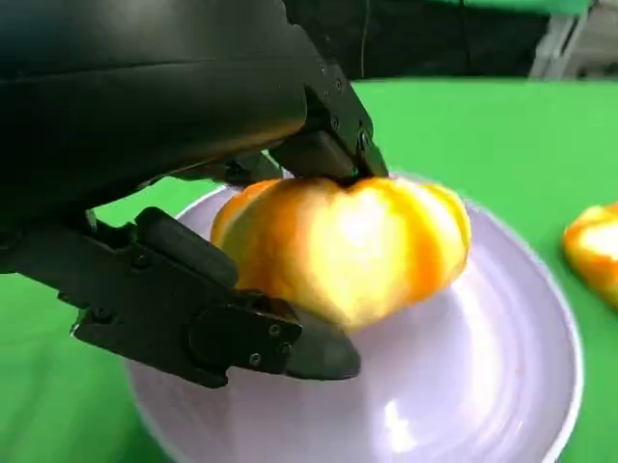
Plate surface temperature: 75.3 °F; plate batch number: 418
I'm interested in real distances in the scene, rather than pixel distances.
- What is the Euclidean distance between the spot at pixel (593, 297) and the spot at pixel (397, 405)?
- 14 centimetres
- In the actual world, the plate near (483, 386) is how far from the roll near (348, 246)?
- 10 centimetres
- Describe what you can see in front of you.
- A black gripper is holding a shiny golden-orange object that looks like a bread roll above a pale lilac plate. The plate rests on a bright green surface, and part of a similar golden object is visible at the right edge. The background at the top is mostly dark.
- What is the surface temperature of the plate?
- 75.3 °F
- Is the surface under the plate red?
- No, it is bright green.
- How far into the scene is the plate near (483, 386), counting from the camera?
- 16 centimetres
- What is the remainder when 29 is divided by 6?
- The remainder is 5.
